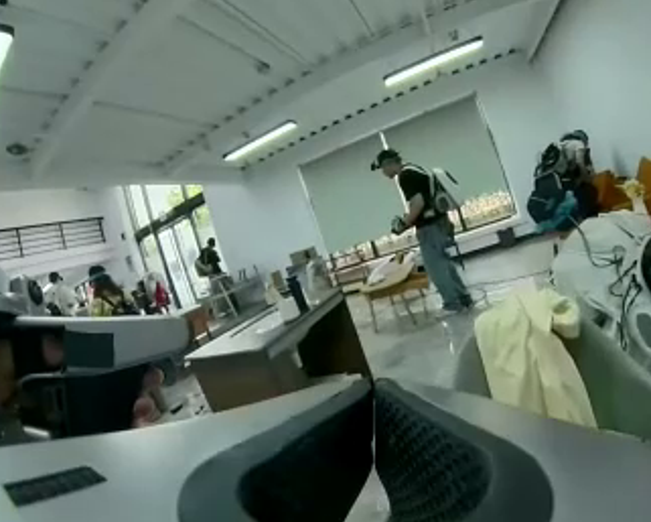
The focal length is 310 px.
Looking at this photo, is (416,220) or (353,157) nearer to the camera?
(416,220)

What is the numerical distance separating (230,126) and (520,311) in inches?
154.29

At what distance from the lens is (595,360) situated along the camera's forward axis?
41.4cm

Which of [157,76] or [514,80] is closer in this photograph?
[157,76]

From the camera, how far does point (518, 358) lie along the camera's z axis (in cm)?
48.7

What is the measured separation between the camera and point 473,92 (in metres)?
3.795

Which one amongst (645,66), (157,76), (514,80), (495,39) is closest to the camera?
(645,66)

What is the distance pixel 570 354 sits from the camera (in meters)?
0.454

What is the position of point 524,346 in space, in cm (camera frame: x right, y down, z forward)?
(35.7, 16.4, 48.0)

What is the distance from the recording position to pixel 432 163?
4.355 metres

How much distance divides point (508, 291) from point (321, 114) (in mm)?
3564

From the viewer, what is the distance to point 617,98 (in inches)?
71.55

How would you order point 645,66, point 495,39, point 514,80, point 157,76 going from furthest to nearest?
1. point 514,80
2. point 495,39
3. point 157,76
4. point 645,66

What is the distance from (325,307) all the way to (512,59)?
458.0cm

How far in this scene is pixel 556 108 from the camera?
126.04 inches

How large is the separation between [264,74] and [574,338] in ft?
10.937

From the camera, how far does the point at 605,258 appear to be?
799 mm

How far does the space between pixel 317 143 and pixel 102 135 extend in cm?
310.9

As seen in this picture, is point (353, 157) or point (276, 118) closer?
point (276, 118)

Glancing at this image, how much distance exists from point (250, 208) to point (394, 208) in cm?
260.9

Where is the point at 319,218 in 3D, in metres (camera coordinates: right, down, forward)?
(-0.112, -0.715, 5.150)

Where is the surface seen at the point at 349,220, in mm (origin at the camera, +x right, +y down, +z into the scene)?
(388, -661, 4953)

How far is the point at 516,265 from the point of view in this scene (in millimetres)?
3095
